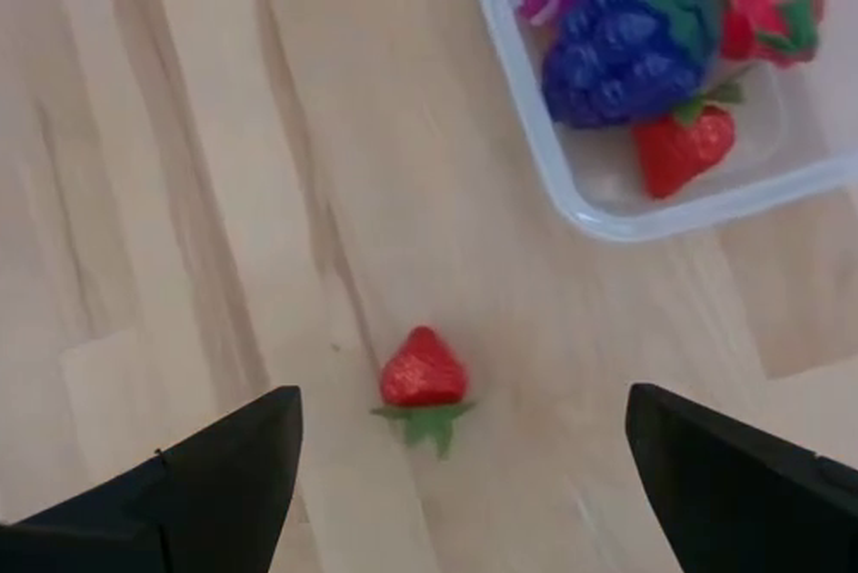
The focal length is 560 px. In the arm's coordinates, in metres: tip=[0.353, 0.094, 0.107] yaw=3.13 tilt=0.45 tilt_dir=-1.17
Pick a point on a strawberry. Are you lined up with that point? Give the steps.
Strawberry: at (423, 370)
Spot straight below the gripper: (491, 374)
Offset right in the picture ≈ -0.022 m
Offset up in the picture ≈ 0.003 m
Picture right, in the arm's axes = (cos(yaw), sin(yaw)) = (cos(3.13), sin(3.13)) = (-1.000, 0.012)
Picture up, in the arm's axes = (-sin(yaw), cos(yaw)) = (-0.012, -1.000)
Move = offset right · picture right + offset up · picture up = -0.022 · (-1.000, 0.012) + 0.003 · (-0.012, -1.000) = (0.022, -0.003) m
Target = tip + move = (0.353, 0.094) + (0.022, -0.003) = (0.375, 0.091) m
Length of the move = √(0.022² + (-0.003)²) = 0.022 m
Lined up (within 0.02 m)? 0.022 ≥ 0.02, so no
